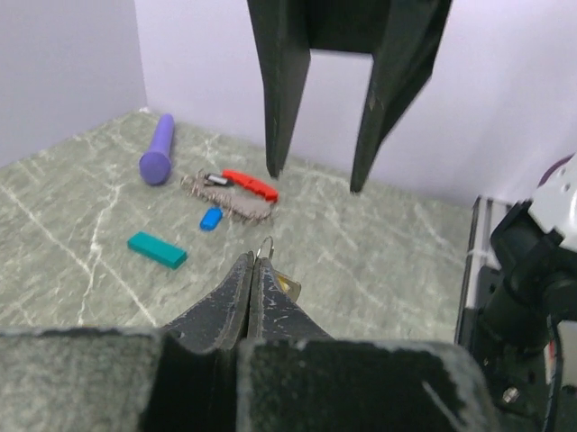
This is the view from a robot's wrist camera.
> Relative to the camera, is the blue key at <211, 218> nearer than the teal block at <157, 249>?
No
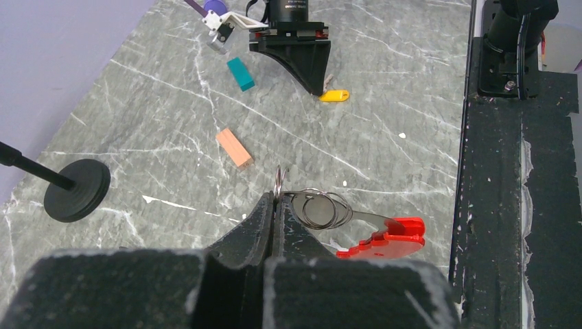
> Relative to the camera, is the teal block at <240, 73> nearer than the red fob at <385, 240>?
No
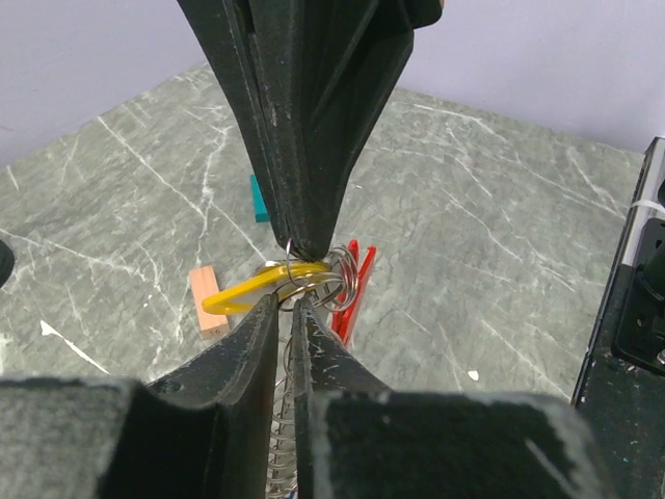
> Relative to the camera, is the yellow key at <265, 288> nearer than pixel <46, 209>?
Yes
